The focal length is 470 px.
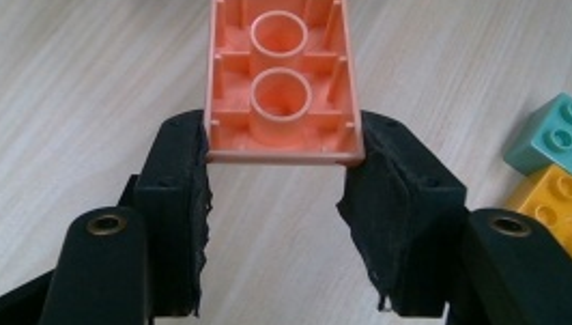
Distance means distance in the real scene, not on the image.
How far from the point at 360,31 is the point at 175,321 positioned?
153 millimetres

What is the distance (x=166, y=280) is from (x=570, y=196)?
0.164 metres

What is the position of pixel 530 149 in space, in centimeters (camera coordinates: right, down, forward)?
(9.7, -0.6, 19.7)

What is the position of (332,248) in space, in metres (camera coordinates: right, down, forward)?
(0.017, 0.033, 0.189)

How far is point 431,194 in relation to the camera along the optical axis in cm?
7.6

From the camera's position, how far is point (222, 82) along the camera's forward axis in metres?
0.109

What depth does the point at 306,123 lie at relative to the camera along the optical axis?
0.100 m

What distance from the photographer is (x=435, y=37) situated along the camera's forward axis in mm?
229

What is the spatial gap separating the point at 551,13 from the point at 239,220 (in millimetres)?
189

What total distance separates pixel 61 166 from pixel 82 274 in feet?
0.462

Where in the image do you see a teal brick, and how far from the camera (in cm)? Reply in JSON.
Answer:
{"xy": [570, 140], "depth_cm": 19.4}

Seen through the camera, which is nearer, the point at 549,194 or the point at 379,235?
the point at 379,235

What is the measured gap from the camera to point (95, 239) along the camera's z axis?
67mm

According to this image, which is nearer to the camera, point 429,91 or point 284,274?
point 284,274

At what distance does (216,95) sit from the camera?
0.107m

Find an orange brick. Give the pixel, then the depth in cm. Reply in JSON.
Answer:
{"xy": [280, 69], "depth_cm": 9.8}

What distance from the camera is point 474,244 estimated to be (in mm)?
73

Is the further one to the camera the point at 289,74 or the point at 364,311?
the point at 364,311

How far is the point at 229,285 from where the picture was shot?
0.585 ft
